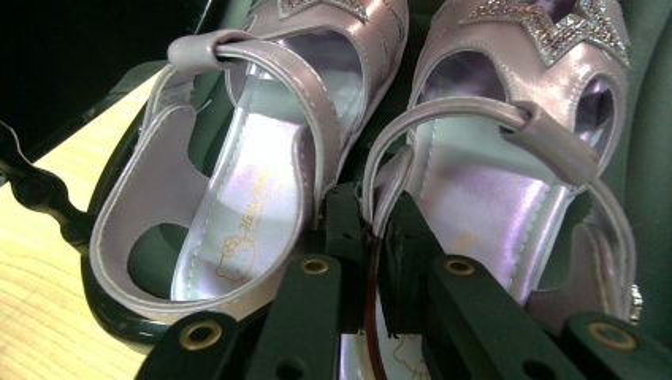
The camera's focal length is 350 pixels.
Need the farther of pixel (254, 249) and pixel (75, 333) from the camera.
Answer: pixel (75, 333)
For this image, is pixel (355, 97) less than 6cm away from the camera? (Y/N)
Answer: N
Which one's nearer, pixel (56, 200) or pixel (73, 288)?
Answer: pixel (56, 200)
What's the distance to pixel (439, 176) from the camera position?
Answer: ~12cm
Find the distance between pixel (511, 182) and the camera.
Answer: ~11cm
